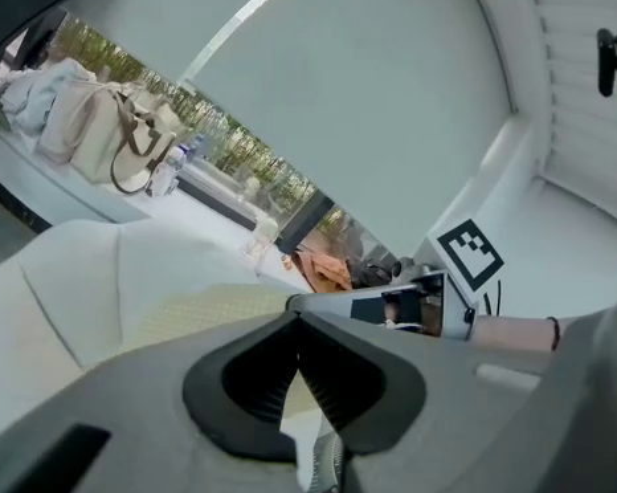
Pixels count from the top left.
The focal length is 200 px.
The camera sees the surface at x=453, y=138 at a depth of 1044 mm.
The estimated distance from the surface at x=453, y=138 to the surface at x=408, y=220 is 632 mm.
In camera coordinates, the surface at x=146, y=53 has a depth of 360 mm.
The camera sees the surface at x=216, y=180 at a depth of 1112 mm.
